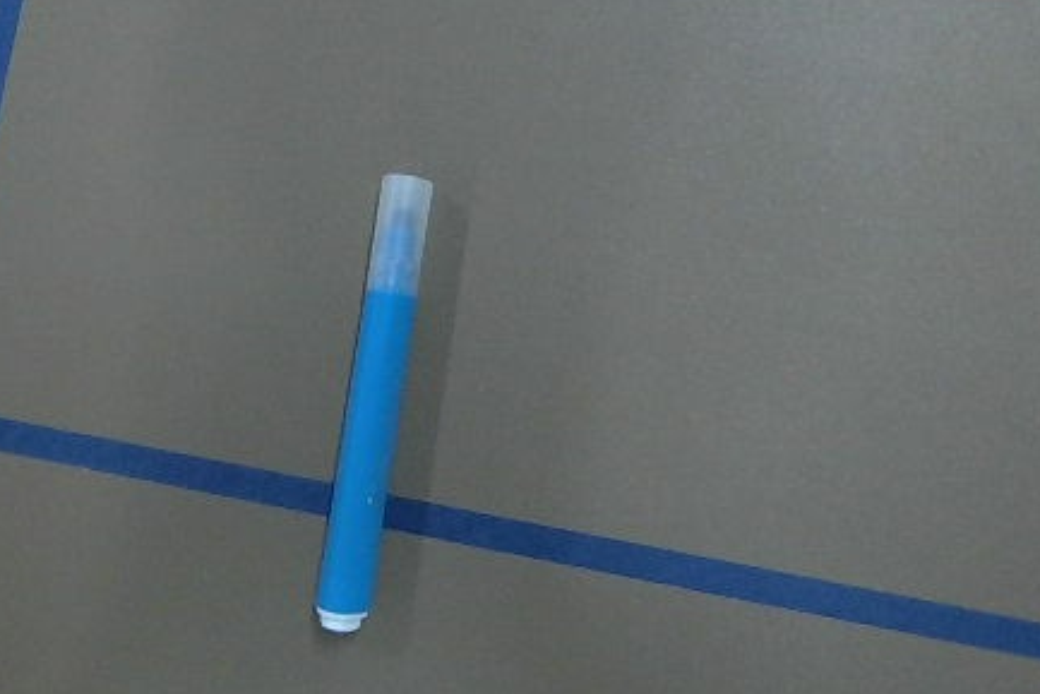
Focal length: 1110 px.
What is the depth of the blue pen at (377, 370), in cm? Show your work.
True size: about 13.3 cm
Endpoints: (339, 629), (407, 175)
Apparent size = sqrt((407 - 339)^2 + (629 - 175)^2) = 459 px
Depth = focal length * true size / apparent size = 1110 * 13.3 / 459 = 32.2 cm
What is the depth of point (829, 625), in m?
0.319
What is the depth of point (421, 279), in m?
0.339
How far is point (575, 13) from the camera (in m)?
0.346
